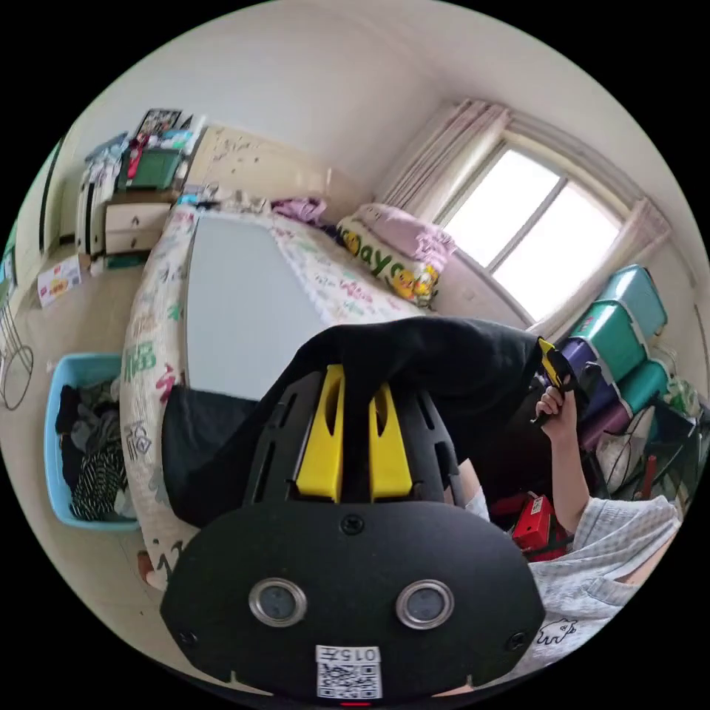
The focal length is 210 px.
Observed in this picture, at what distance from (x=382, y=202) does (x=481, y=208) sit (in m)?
1.110

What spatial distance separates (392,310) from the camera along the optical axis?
4.093 feet

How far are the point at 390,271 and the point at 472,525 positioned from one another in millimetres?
1592

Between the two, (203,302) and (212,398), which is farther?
(203,302)

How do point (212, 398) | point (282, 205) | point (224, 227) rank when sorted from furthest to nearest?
point (282, 205)
point (224, 227)
point (212, 398)

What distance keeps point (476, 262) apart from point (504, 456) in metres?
1.708

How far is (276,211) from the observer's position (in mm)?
1507

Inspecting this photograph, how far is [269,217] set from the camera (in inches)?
53.35

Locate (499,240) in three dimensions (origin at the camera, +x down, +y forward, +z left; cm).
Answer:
(-119.5, 155.5, -141.5)

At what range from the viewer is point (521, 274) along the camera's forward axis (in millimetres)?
1469

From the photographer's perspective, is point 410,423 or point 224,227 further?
point 224,227

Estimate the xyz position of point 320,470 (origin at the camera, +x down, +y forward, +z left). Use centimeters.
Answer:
(3.7, 6.5, 1.2)

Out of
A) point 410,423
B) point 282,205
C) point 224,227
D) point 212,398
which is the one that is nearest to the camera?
point 410,423

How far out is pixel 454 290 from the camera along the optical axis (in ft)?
5.780

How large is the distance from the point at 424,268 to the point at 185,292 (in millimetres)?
1469

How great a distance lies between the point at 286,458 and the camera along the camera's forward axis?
0.068 metres

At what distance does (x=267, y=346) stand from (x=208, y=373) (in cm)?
17.9

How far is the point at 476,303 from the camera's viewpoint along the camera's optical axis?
65.06 inches

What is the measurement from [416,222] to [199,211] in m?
1.474

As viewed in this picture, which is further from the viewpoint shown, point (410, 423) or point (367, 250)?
point (367, 250)

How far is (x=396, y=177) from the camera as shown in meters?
1.829

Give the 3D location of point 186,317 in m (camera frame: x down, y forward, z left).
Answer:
(-0.119, 0.442, 0.458)

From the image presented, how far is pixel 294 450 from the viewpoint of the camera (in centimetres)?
7.1
